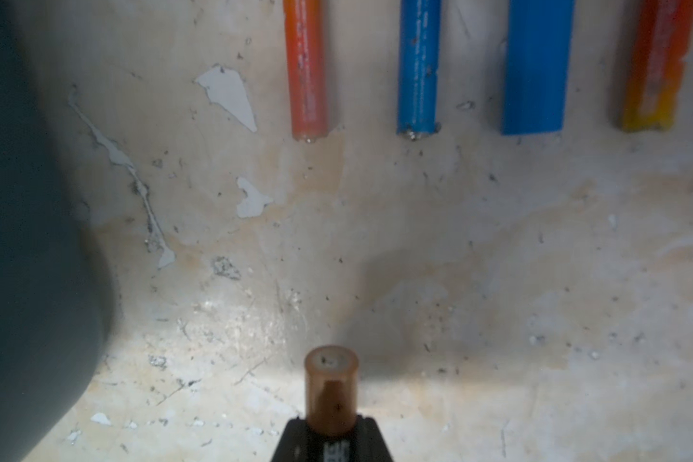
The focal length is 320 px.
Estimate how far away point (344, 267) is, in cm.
10.5
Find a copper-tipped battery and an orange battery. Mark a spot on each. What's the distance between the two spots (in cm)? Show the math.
Copper-tipped battery: pixel (325, 418), depth: about 8.0 cm
Orange battery: pixel (302, 2), depth: about 7.8 cm
Offset in the image plane: about 9.4 cm
Depth offset = 8.0 - 7.8 = 0.2 cm
Total distance = sqrt(offset in the image plane^2 + depth offset^2) = sqrt(9.4^2 + 0.2^2) = 9.4 cm
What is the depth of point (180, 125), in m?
0.10
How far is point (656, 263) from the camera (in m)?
0.10
